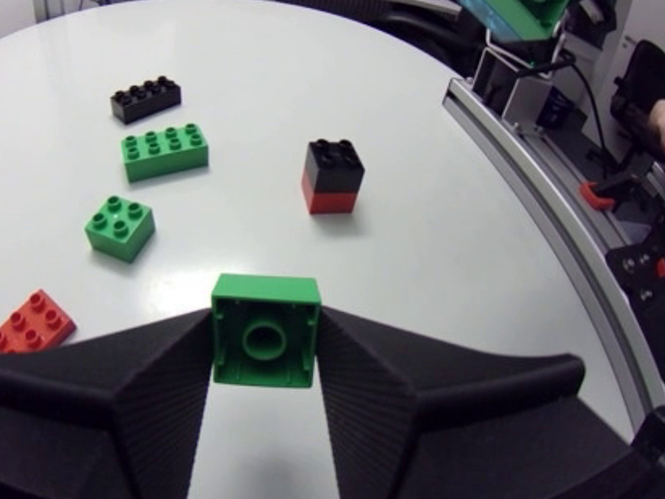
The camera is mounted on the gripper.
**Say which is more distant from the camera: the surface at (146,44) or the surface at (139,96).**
the surface at (146,44)

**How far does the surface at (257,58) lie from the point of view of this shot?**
41.2 centimeters

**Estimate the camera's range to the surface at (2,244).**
17.1 centimeters

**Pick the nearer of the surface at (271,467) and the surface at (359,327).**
the surface at (359,327)

